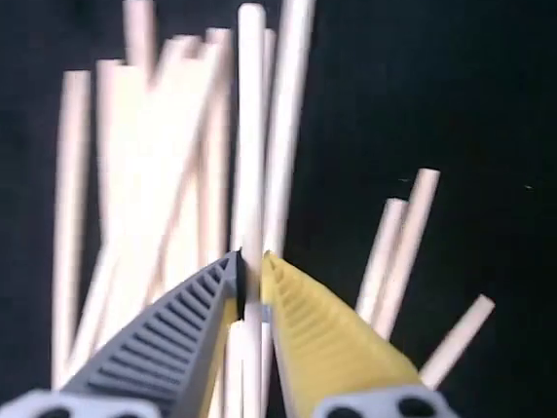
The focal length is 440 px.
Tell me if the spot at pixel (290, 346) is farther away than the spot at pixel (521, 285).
No.
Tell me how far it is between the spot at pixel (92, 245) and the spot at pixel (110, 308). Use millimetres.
Approximately 22mm.
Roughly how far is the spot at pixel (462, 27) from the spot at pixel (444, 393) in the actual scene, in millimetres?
Approximately 112mm.
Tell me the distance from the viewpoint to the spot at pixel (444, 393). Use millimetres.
Approximately 147mm.
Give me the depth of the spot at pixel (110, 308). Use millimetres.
Approximately 148mm.
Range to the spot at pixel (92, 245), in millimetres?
Approximately 144mm.
